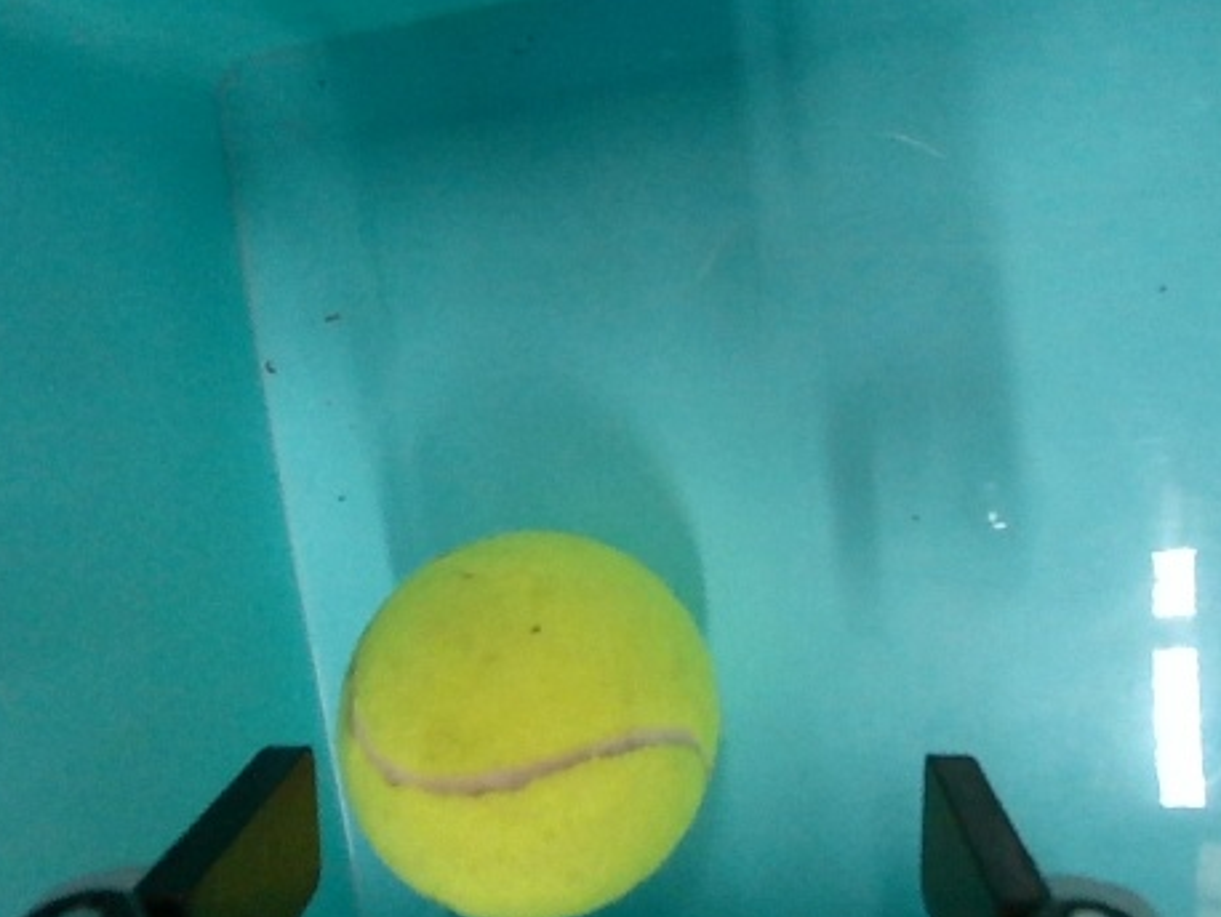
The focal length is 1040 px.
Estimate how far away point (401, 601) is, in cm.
16.8
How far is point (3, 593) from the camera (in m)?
0.16
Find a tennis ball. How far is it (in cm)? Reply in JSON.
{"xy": [526, 697], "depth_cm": 15.2}
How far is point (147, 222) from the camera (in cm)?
19.4
